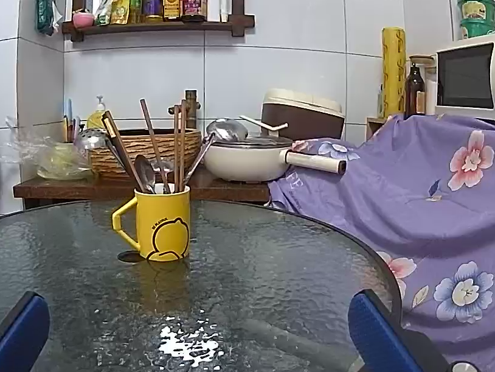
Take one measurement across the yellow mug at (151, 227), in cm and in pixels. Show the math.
Real size: about 10.4 cm
Edge pixels: (150, 193), (153, 260)
Apparent size = sqrt((153 - 150)^2 + (260 - 193)^2) = 67 px
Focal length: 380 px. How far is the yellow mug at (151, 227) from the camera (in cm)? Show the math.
Distance from the camera = focal length * real size / apparent size = 380 * 10.4 / 67 = 59.0 cm
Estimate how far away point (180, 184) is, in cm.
59.7
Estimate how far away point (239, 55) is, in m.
1.45
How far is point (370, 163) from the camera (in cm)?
101.7
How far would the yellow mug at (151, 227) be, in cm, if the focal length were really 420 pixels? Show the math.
Distance from the camera = focal length * real size / apparent size = 420 * 10.4 / 67 = 65.2 cm
